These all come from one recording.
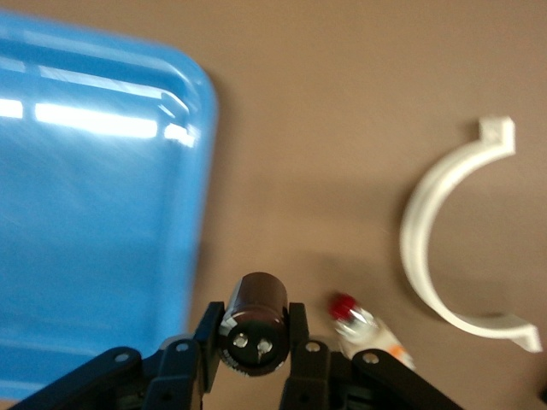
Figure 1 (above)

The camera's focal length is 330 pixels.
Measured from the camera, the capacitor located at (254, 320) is 129 mm away.
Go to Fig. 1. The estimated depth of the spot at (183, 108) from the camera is 246 mm.
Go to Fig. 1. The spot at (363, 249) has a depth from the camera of 277 mm.
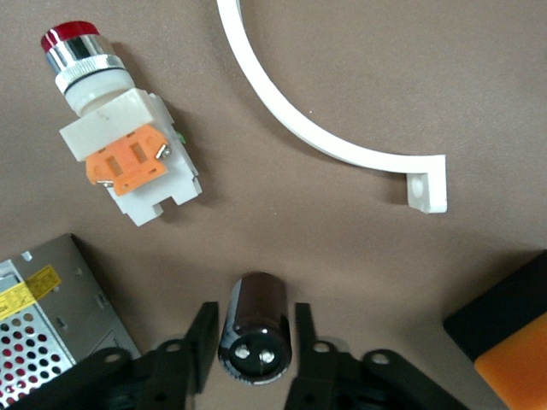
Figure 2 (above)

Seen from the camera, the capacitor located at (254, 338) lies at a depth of 127 mm.
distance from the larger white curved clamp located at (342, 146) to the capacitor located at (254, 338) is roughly 84 mm
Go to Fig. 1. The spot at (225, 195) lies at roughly 261 mm from the camera.
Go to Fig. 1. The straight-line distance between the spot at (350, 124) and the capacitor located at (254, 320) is 184 mm.
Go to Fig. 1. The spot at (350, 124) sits 260 mm from the camera.
